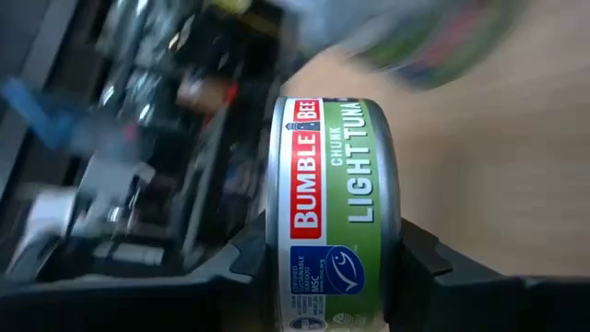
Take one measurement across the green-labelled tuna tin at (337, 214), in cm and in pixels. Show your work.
True size ≈ 3.4 cm
Edge pixels: (266, 214), (399, 214)
Apparent size = 399 − 266 = 133 px
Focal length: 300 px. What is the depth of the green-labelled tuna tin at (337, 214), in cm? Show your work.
Distance from the camera = focal length × true size ÷ apparent size = 300 × 3.4 ÷ 133 = 7.7 cm
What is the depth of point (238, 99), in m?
2.145
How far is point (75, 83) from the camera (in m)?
2.689
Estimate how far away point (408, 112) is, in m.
0.179
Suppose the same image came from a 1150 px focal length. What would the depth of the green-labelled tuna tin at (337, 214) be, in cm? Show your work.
Distance from the camera = focal length × true size ÷ apparent size = 1150 × 3.4 ÷ 133 = 29.4 cm
